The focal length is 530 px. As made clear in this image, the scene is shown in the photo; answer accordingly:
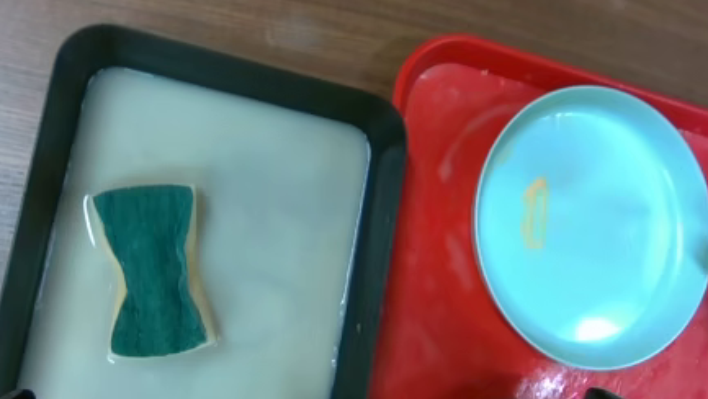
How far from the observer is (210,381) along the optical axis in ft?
0.946

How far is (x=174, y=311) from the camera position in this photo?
0.263 metres

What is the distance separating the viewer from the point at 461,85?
0.362m

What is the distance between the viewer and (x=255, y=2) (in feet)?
1.082

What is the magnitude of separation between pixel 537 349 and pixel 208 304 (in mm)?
217

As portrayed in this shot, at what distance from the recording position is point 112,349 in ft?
0.825

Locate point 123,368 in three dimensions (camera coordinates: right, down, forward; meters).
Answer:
(-0.126, 0.092, 0.275)

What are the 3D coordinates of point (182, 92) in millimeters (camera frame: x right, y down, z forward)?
(-99, -62, 303)

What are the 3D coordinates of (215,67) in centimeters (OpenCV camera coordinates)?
(-7.7, -7.3, 29.3)

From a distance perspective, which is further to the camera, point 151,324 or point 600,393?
point 151,324

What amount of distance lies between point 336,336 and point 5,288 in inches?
6.96

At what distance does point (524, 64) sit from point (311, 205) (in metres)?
0.172

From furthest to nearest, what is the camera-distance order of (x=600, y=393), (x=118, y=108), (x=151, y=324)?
(x=118, y=108)
(x=151, y=324)
(x=600, y=393)

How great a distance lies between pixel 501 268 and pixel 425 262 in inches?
2.08

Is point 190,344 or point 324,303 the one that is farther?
point 324,303

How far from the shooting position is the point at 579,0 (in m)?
0.405

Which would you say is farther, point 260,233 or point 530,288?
point 530,288

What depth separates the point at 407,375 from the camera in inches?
12.83

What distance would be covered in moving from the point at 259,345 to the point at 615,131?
0.922 ft

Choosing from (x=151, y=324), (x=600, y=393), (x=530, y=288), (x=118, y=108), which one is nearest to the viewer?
(x=600, y=393)

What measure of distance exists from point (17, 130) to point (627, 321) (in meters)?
0.404

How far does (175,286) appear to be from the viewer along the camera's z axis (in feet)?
0.881

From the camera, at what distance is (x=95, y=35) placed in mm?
260
